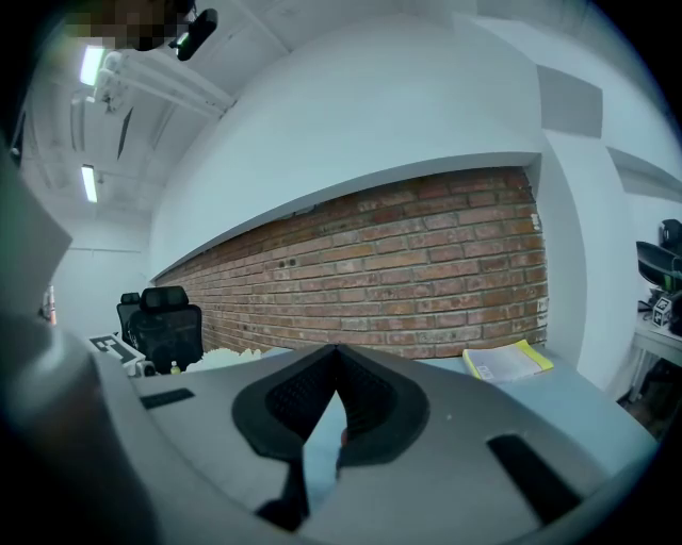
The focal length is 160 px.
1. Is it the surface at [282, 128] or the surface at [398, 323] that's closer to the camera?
the surface at [398, 323]
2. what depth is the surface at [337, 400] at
roughly 0.368 metres
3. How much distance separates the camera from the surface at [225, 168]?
roughly 0.864 metres
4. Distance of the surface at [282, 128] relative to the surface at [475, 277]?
roughly 1.080 metres
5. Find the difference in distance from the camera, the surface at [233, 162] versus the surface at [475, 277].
roughly 0.367 metres
